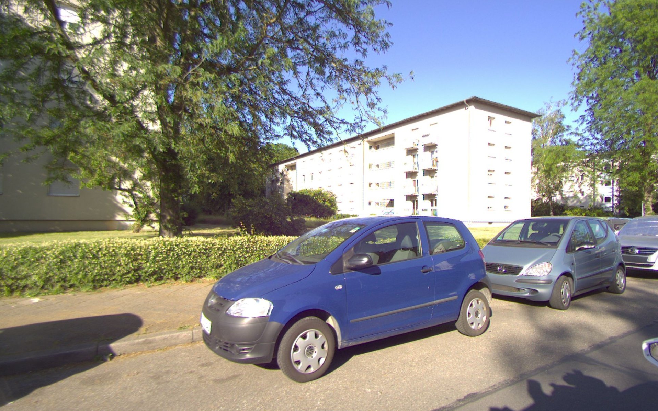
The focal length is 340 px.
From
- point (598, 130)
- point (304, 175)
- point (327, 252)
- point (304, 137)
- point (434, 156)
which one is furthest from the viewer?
point (304, 175)

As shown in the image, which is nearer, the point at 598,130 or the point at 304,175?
the point at 598,130

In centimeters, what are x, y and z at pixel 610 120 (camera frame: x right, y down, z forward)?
(2514, -732, 3003)

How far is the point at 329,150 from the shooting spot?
194 feet

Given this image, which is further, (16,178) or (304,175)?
(304,175)

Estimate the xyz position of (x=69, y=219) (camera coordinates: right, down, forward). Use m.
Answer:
(-13.65, 0.72, 17.90)

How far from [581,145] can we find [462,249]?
137 ft

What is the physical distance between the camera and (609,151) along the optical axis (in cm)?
3335

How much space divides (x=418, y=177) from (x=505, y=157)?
9703 millimetres

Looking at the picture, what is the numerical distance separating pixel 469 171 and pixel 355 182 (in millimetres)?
20438

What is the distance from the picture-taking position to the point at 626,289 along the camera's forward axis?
7.17 meters

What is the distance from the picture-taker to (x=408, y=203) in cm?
4233

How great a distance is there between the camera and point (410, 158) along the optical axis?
4248 cm

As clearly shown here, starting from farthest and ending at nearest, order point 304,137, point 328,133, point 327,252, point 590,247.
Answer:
point 304,137
point 328,133
point 590,247
point 327,252

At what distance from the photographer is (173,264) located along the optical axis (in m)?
7.00

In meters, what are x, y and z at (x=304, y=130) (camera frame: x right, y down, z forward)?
(-0.93, -2.79, 13.20)

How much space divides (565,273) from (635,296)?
1.74 meters

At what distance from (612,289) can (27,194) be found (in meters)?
23.3

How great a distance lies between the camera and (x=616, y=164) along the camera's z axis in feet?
104

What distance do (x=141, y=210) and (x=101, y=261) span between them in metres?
11.9

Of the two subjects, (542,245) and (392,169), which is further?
(392,169)

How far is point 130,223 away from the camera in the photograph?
17.7 m

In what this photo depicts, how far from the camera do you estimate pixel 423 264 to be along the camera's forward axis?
3.99 metres
